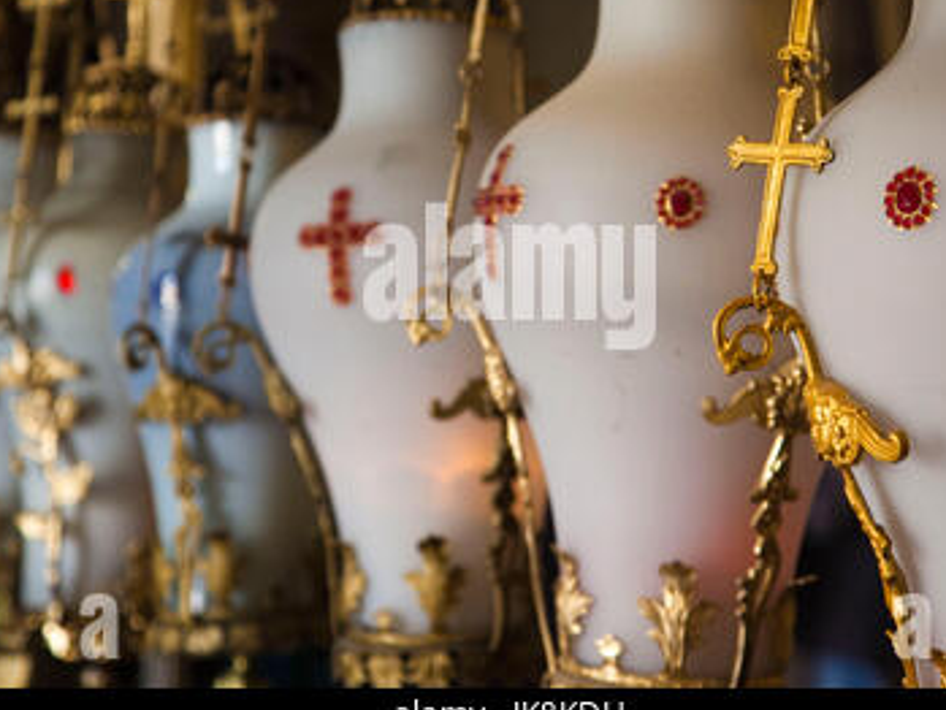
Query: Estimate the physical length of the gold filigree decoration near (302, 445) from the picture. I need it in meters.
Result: 0.23 m
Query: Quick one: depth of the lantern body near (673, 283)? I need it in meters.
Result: 1.55 m
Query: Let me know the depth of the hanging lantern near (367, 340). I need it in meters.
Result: 1.80 m
